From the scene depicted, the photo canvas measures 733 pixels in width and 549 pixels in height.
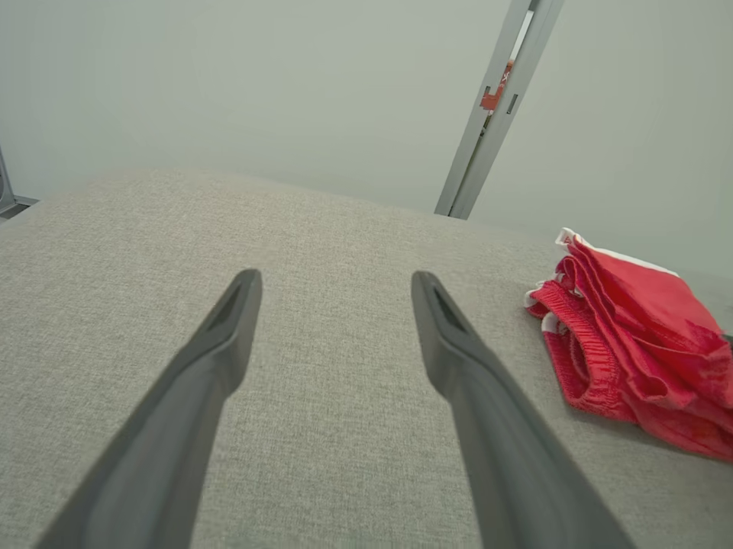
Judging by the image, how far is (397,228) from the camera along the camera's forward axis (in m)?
0.42

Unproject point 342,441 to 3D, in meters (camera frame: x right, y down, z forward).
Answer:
(-0.013, 0.091, 0.205)

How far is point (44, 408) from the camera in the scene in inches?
6.89

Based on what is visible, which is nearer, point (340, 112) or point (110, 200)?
point (110, 200)

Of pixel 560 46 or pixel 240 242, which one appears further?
pixel 560 46

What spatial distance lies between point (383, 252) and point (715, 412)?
0.25m

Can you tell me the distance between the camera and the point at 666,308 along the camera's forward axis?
11.37 inches

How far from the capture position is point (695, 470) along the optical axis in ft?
0.82

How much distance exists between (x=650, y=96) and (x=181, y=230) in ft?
2.67

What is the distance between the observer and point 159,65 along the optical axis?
64.0cm

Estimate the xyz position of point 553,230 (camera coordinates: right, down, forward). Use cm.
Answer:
(39.4, -9.5, 83.3)

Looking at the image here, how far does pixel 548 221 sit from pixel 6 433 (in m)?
0.89

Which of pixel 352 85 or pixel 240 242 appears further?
pixel 352 85

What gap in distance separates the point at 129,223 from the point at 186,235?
5.8 centimetres

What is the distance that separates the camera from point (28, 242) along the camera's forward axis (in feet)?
0.89

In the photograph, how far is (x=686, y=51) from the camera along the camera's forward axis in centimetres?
64.7

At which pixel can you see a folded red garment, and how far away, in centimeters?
(639, 367), 23.8 centimeters

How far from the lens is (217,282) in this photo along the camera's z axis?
27.3 cm
